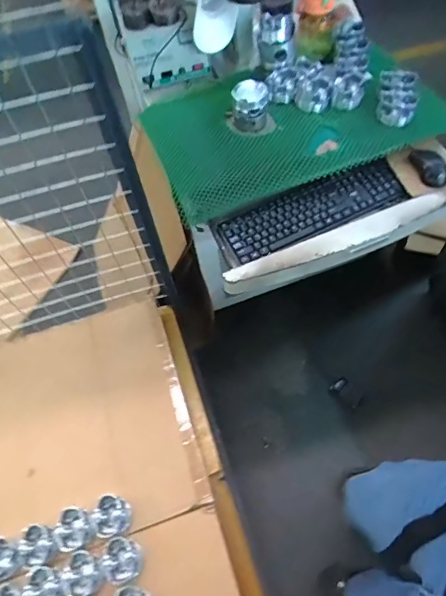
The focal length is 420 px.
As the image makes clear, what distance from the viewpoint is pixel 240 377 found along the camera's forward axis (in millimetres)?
1423

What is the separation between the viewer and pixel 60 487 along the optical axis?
96.9 centimetres

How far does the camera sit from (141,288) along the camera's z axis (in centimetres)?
120.6

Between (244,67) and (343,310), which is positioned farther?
(343,310)

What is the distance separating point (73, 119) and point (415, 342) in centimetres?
112.6

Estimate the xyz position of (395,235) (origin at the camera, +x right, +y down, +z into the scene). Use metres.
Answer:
(0.382, -0.139, 0.936)

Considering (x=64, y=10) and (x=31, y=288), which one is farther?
(x=31, y=288)

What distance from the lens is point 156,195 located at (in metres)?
1.35

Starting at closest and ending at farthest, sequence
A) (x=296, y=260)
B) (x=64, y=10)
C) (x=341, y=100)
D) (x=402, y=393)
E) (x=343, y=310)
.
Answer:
1. (x=64, y=10)
2. (x=296, y=260)
3. (x=341, y=100)
4. (x=402, y=393)
5. (x=343, y=310)

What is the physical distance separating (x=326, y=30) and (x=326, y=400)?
1.06 metres

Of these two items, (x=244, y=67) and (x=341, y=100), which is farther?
(x=244, y=67)

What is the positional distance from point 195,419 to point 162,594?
1.217ft

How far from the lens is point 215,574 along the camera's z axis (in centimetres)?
88.4

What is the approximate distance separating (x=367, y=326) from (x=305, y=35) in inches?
34.98

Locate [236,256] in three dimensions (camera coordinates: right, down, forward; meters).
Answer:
(0.030, -0.091, 0.929)

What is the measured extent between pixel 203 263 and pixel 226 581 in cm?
78.0

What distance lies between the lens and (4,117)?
70.6 cm

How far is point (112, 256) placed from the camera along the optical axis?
1.05 metres

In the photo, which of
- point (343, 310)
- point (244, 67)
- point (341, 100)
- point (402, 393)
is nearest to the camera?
point (341, 100)

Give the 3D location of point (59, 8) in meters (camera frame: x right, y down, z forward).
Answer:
(-0.231, -0.407, 0.594)

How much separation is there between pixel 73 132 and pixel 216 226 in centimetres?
34.7

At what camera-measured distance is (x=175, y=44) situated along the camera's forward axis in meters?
1.01

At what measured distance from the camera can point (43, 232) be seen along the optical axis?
0.93 m
